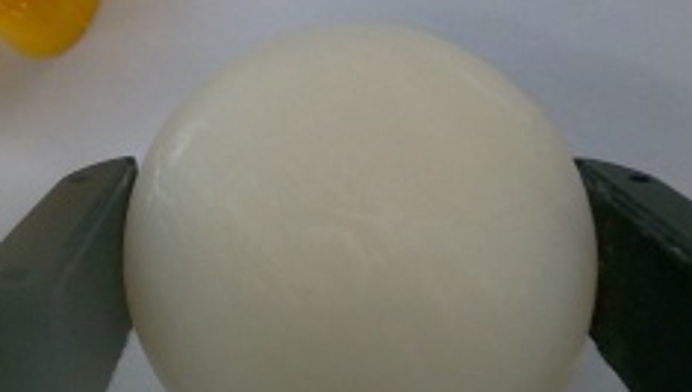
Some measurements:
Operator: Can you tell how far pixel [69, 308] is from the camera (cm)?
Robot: 6.6 cm.
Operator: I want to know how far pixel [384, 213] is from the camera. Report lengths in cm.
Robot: 7.2 cm.
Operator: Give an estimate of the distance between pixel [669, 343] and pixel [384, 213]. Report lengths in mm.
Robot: 35 mm.
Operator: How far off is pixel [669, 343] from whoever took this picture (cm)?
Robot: 7.5 cm.
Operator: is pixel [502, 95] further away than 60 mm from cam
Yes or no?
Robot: Yes.
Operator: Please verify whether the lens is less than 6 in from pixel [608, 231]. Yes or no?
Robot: Yes.
